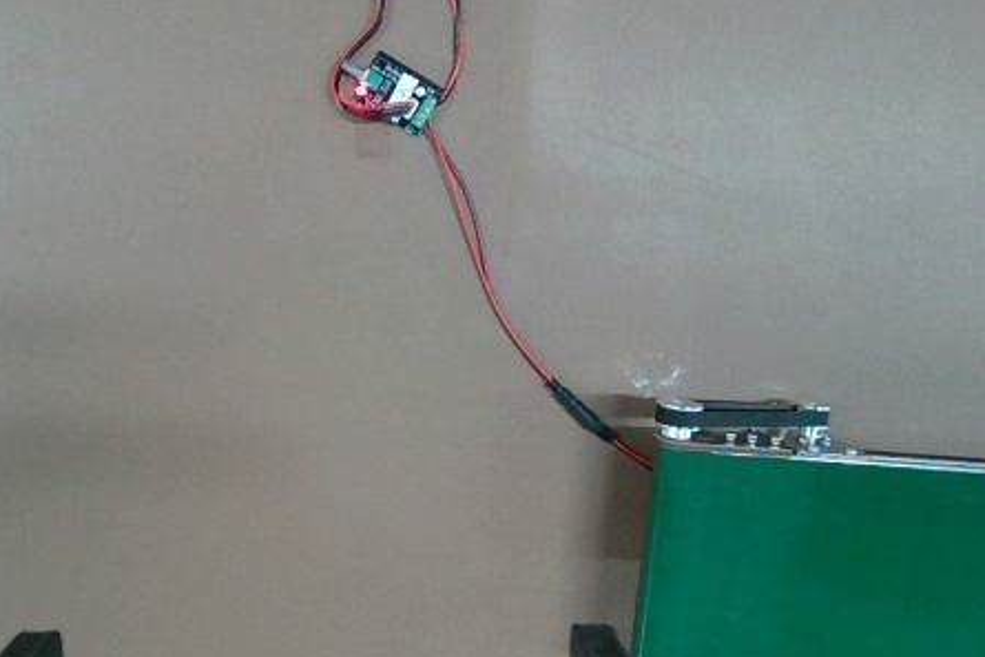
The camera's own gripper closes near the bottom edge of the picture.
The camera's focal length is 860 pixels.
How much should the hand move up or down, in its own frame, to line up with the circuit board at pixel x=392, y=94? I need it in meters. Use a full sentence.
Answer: The gripper's vertical error to the circuit board at pixel x=392, y=94, expressed in its own frame, is 0.174 meters up.
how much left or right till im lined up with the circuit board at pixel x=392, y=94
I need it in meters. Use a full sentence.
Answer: Relative to the jaws, the side-to-side position of the circuit board at pixel x=392, y=94 is 0.020 meters to the right.
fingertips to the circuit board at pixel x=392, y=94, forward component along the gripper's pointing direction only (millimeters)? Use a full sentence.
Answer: The circuit board at pixel x=392, y=94 lies ahead of the gripper tips, along the gripper axis, by 398 millimeters.
